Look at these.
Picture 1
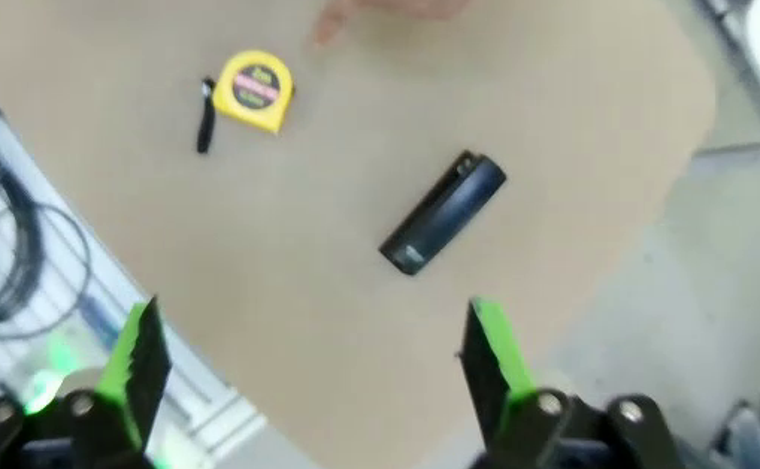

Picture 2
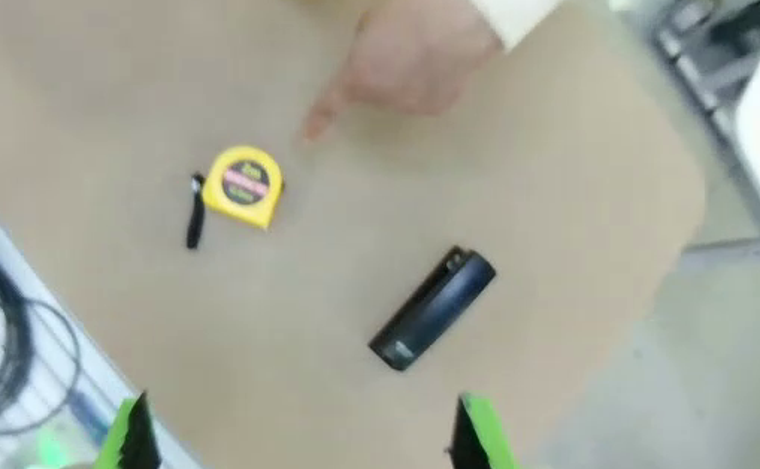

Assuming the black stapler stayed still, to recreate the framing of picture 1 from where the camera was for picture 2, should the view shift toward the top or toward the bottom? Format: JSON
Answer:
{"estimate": "toward the bottom"}
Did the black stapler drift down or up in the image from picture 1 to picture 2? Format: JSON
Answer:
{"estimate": "down"}
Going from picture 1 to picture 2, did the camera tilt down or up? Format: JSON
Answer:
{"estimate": "up"}
